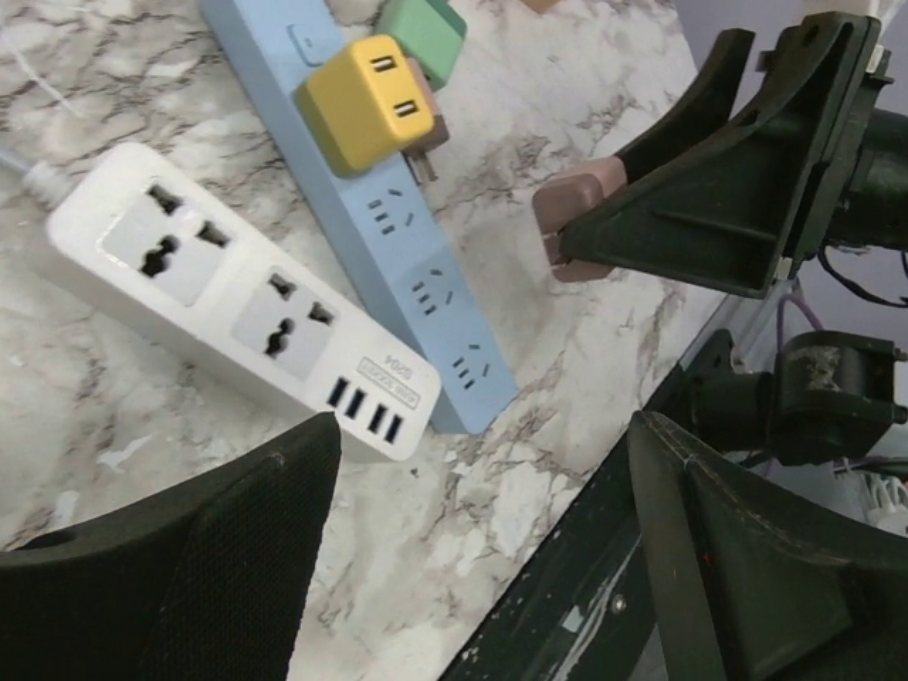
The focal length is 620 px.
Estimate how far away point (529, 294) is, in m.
0.39
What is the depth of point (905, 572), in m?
0.05
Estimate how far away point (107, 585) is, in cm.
6.2
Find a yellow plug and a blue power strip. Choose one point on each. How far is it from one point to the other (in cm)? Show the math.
Yellow plug: at (359, 100), depth ≈ 23.3 cm
Blue power strip: at (280, 36), depth ≈ 25.4 cm
Difference in the image plane ≈ 5.2 cm
Depth difference = 25.4 − 23.3 = 2.1 cm
Distance = √(difference in the image plane² + depth difference²) = √(5.2² + 2.1²) = 5.6 cm
